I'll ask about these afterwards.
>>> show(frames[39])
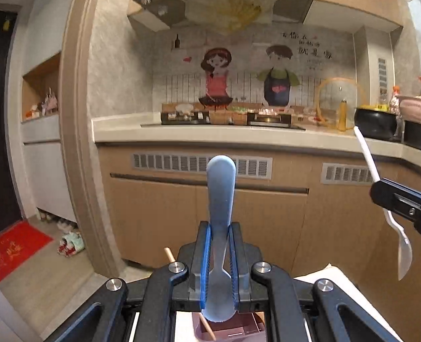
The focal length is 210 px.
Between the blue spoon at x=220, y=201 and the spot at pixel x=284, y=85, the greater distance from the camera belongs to the spot at pixel x=284, y=85.
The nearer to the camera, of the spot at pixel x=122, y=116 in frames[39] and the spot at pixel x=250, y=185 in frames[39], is the spot at pixel x=250, y=185 in frames[39].
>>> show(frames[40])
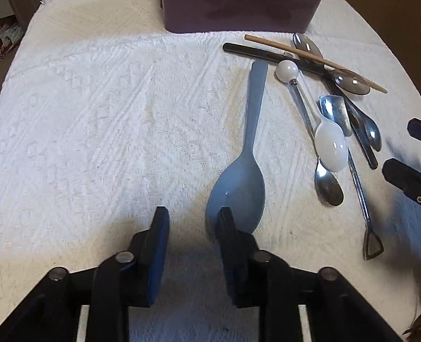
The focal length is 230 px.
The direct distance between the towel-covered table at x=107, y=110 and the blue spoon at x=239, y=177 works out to 4.6 inches.
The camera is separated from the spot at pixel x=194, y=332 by 4.7 inches.
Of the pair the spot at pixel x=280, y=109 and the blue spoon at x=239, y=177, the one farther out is the spot at pixel x=280, y=109.
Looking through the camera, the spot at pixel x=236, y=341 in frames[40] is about 4.8 inches away.
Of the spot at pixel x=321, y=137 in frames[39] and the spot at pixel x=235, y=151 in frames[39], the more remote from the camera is the spot at pixel x=235, y=151 in frames[39].
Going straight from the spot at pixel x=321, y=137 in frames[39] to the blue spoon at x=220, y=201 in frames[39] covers 26.0 inches.
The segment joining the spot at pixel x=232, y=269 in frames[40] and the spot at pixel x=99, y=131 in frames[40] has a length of 5.5 inches.
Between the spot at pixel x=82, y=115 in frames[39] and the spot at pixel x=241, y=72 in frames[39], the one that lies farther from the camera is the spot at pixel x=241, y=72 in frames[39].
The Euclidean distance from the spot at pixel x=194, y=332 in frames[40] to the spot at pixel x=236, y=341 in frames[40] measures 1.1 inches.
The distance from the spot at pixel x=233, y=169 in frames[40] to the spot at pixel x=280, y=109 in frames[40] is 2.9 inches.
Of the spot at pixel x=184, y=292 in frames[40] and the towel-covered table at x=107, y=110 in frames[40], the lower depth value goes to the spot at pixel x=184, y=292 in frames[40].
